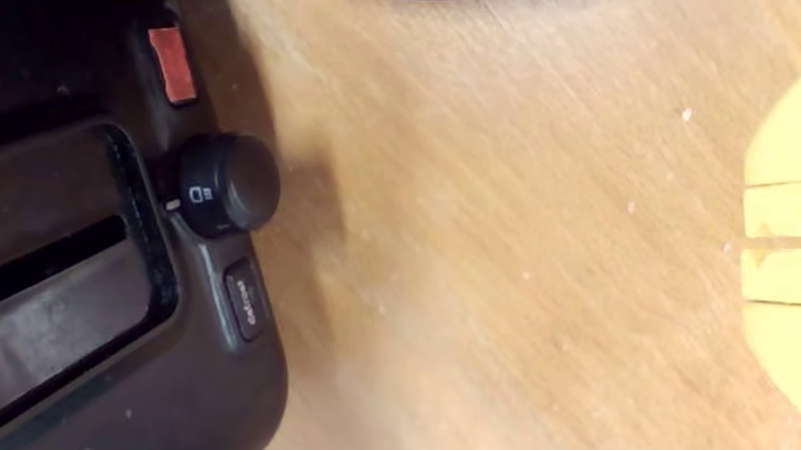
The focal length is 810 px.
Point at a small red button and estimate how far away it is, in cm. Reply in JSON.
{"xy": [166, 39], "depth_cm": 28.7}
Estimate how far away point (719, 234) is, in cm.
26.5
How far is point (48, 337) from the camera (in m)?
0.24
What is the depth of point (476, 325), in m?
0.32
